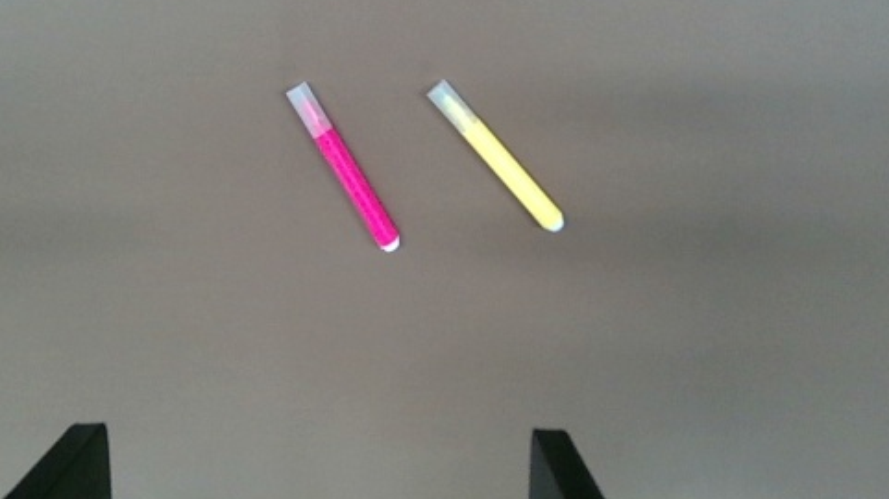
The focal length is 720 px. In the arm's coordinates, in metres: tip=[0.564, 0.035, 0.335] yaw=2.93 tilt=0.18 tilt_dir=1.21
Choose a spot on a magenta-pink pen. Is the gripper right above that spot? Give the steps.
Magenta-pink pen: pixel (329, 145)
Going straight down, the gripper lands at: (365, 128)
Gap right in the image ~ -0.024 m
Gap up in the image ~ -0.009 m
Image right, in the arm's axes = (cos(yaw), sin(yaw)) = (cos(2.93), sin(2.93)) = (-0.978, 0.210)
Image up, in the arm's axes = (-sin(yaw), cos(yaw)) = (-0.210, -0.978)
Move = gap right * image right + gap up * image up = -0.024 * (-0.978, 0.210) + (-0.009) * (-0.210, -0.978) = (0.025, 0.004) m
Goal = tip + move = (0.564, 0.035) + (0.025, 0.004) = (0.589, 0.039) m
Length of the move = sqrt(0.025**2 + 0.004**2) = 0.025 m
Lined up (within 0.02 m)? 0.025 >= 0.02, so no
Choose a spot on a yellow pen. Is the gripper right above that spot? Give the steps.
Yellow pen: pixel (440, 95)
Going straight down, the gripper lands at: (365, 128)
Gap right in the image ~ 0.050 m
Gap up in the image ~ 0.023 m
Image right, in the arm's axes = (cos(yaw), sin(yaw)) = (cos(2.93), sin(2.93)) = (-0.978, 0.210)
Image up, in the arm's axes = (-sin(yaw), cos(yaw)) = (-0.210, -0.978)
Move = gap right * image right + gap up * image up = 0.050 * (-0.978, 0.210) + 0.023 * (-0.210, -0.978) = (-0.054, -0.012) m
Goal = tip + move = (0.564, 0.035) + (-0.054, -0.012) = (0.510, 0.023) m
Length of the move = sqrt((-0.054)**2 + (-0.012)**2) = 0.055 m
Lined up (within 0.02 m)? 0.055 >= 0.02, so no
